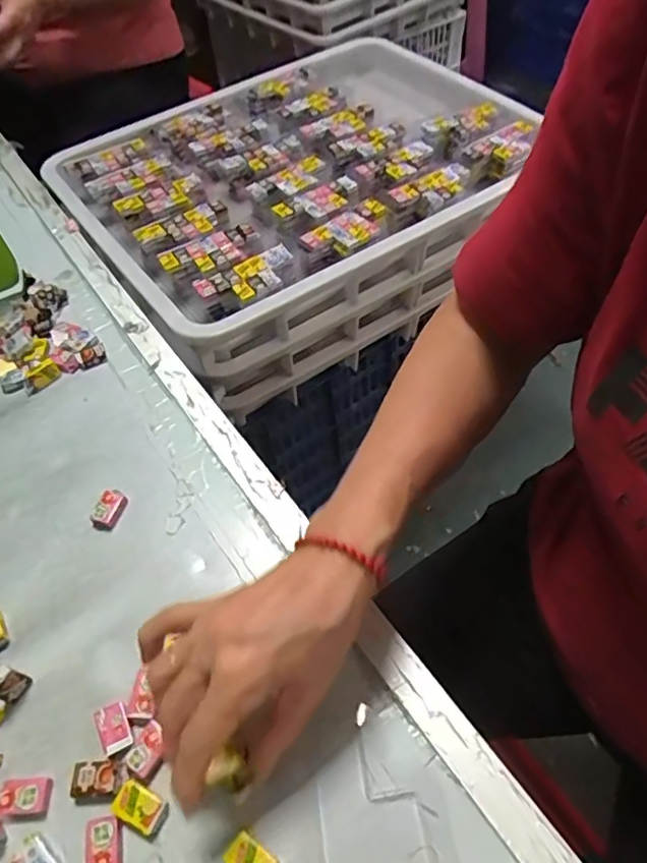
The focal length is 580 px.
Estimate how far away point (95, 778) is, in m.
0.315
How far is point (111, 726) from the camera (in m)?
0.327
